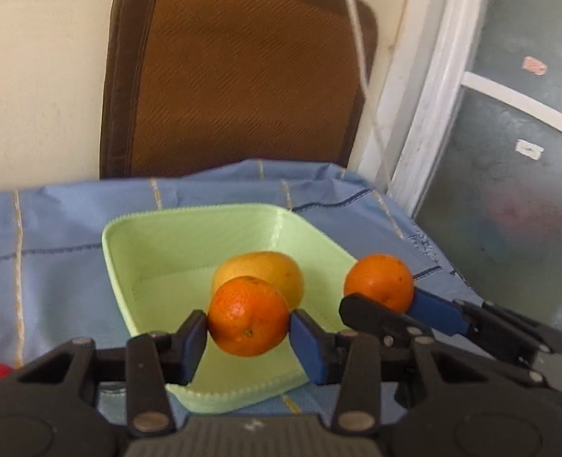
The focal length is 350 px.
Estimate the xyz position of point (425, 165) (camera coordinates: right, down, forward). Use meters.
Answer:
(0.228, -0.098, 0.506)

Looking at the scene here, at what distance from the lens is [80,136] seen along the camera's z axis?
32.0 centimetres

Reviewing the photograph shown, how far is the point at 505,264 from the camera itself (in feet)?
1.444

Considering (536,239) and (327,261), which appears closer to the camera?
(327,261)

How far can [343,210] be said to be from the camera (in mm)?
480

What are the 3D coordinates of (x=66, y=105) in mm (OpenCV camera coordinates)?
(-219, -130, 293)

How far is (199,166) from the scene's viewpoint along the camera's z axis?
0.407 meters

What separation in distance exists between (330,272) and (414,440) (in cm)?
22.7

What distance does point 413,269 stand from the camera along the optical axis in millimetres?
384

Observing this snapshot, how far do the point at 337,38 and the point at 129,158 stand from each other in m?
0.308

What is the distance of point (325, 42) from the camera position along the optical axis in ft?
1.330

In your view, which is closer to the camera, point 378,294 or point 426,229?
point 378,294

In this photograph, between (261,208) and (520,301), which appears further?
(520,301)

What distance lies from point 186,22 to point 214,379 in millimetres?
325

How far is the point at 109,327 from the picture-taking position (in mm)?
210

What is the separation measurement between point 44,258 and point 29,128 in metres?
0.147

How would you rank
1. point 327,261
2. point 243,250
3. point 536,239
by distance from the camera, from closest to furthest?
point 327,261 < point 243,250 < point 536,239

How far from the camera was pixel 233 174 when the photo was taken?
1.401ft

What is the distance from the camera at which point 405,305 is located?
7.26 inches

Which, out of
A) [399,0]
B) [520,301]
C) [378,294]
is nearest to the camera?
[378,294]

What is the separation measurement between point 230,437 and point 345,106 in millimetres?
506

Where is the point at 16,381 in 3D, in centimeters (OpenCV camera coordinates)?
(-6.0, 3.5, 5.7)

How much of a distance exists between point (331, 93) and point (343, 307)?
0.376 m
